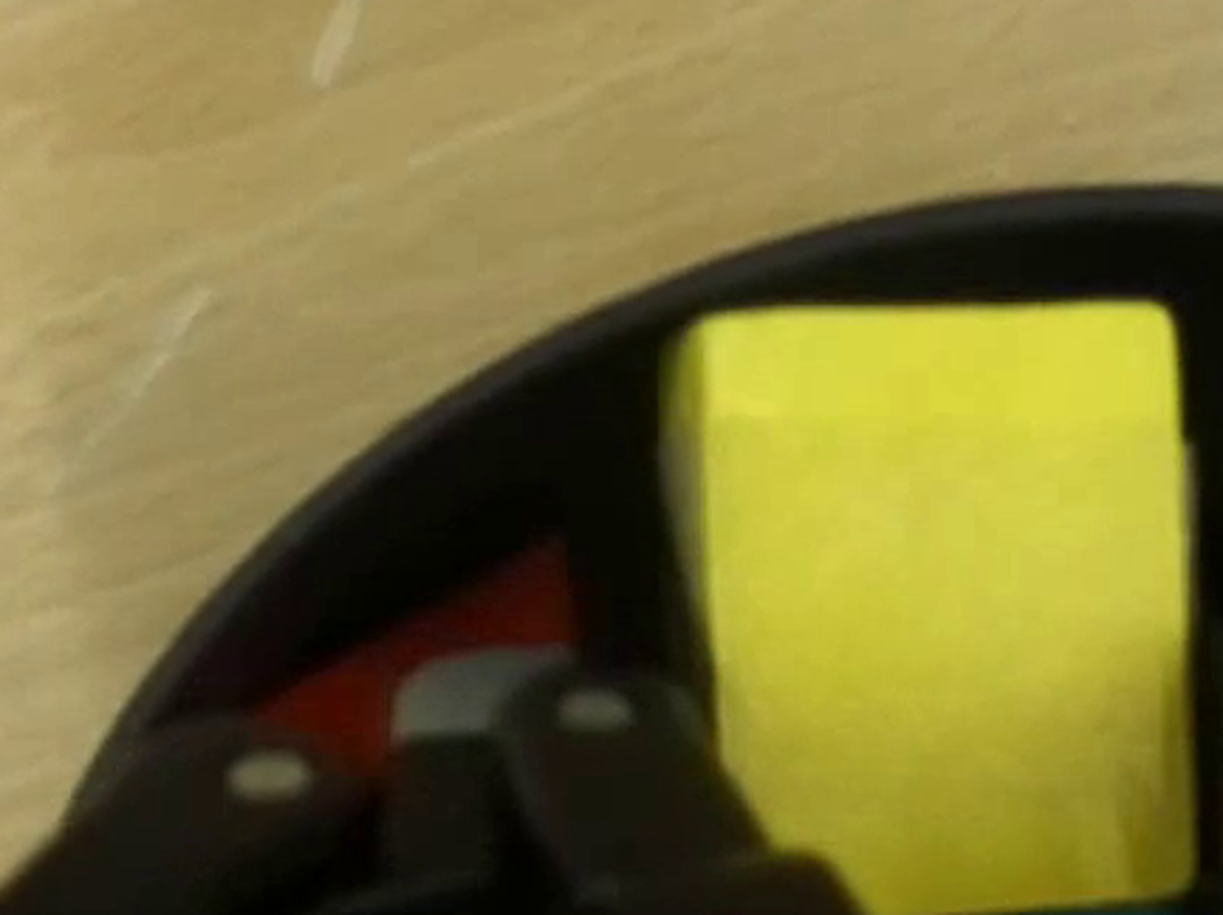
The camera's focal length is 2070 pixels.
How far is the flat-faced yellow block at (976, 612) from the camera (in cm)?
15.1
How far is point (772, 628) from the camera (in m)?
0.146
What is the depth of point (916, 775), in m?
0.147
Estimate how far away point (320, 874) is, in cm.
11.3
